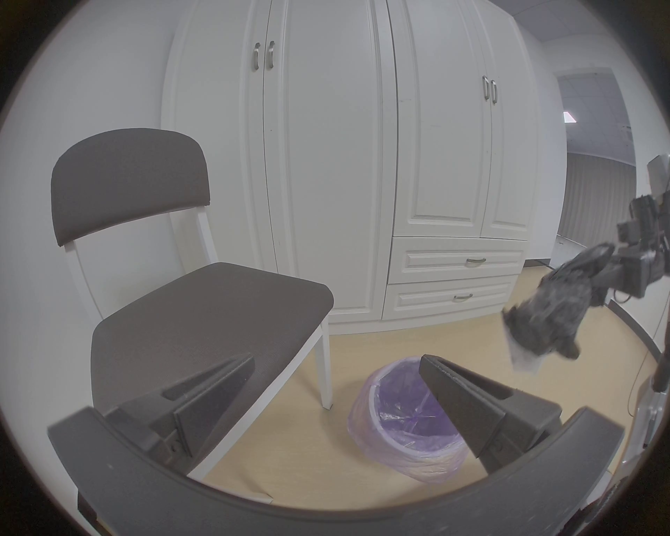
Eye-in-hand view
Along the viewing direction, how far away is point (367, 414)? 283 mm.
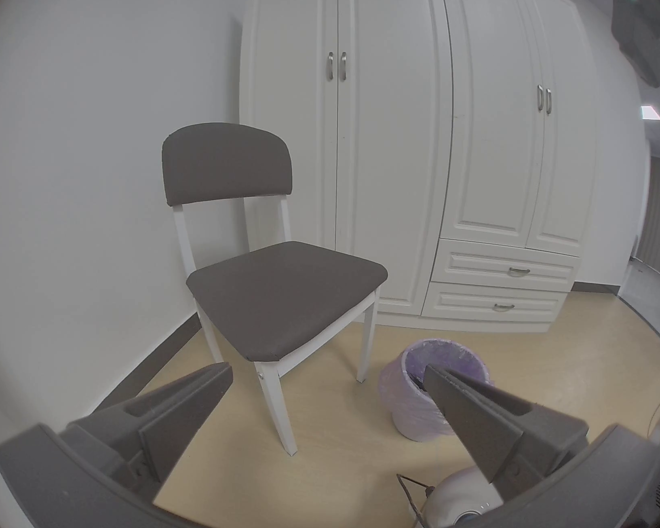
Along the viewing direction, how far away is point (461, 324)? 876 mm.
